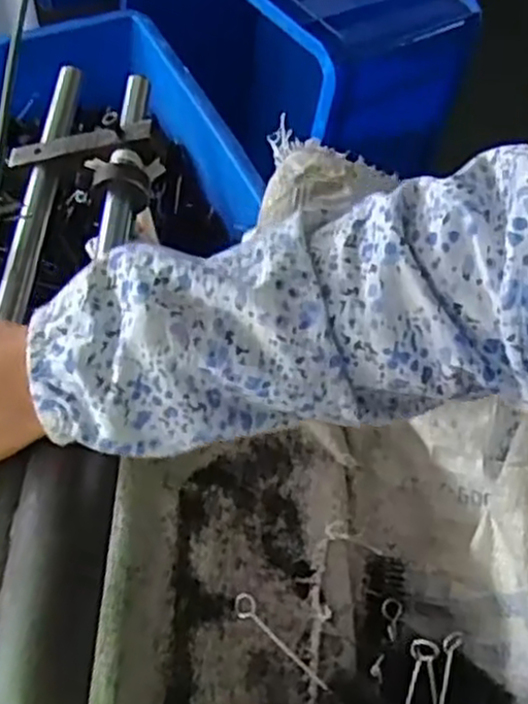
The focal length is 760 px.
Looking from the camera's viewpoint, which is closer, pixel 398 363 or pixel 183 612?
pixel 398 363

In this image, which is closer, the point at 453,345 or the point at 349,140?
the point at 453,345

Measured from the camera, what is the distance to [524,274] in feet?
0.938

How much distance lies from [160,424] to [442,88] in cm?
69.5

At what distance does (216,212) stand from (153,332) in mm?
542

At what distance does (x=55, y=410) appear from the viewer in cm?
31.1

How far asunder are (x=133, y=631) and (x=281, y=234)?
0.705ft

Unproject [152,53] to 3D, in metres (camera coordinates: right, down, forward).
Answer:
(-0.126, -0.335, 0.819)

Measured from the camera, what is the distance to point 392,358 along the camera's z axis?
0.307 metres

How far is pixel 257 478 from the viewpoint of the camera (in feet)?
1.521

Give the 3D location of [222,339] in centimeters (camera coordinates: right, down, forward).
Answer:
(-1.6, -0.5, 30.1)

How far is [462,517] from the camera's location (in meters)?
0.488

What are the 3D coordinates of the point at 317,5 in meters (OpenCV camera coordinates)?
(0.055, -0.354, 0.740)

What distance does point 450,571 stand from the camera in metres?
0.489

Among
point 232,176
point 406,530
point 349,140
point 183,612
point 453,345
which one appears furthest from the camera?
point 349,140

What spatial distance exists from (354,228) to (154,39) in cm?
60.1

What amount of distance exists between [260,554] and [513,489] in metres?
0.150

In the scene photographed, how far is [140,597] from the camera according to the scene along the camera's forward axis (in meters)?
0.408

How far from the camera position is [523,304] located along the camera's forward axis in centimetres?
29.3

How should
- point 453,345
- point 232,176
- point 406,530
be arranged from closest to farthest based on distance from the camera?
point 453,345
point 406,530
point 232,176

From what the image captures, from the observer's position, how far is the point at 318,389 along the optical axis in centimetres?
31.3

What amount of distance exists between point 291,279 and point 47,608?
155 millimetres

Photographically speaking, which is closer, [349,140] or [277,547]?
[277,547]
